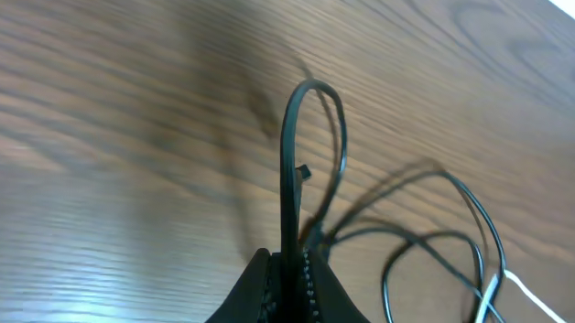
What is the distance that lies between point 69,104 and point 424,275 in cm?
30.0

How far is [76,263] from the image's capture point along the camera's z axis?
166 millimetres

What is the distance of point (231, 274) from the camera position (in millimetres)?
199

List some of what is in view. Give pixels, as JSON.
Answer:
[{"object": "black cable", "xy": [287, 169]}]

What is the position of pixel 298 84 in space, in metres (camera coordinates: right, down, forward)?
(0.009, -0.060, 0.232)

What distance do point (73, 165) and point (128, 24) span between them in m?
0.10

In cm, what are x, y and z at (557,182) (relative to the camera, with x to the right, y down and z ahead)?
(33.7, 2.6, 36.7)

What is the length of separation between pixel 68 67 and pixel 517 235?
43.5 centimetres

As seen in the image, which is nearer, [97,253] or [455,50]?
[97,253]

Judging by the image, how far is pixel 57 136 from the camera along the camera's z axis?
0.17 m

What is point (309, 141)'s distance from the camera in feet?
0.76

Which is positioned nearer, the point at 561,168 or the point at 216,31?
the point at 216,31

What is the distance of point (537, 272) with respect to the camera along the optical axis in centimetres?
33.2

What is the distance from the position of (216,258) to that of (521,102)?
389 millimetres

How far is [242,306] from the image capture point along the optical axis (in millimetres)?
61

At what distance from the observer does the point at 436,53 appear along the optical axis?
0.30 metres

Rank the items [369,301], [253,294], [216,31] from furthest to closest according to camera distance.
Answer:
[369,301]
[216,31]
[253,294]

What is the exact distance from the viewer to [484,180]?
312mm
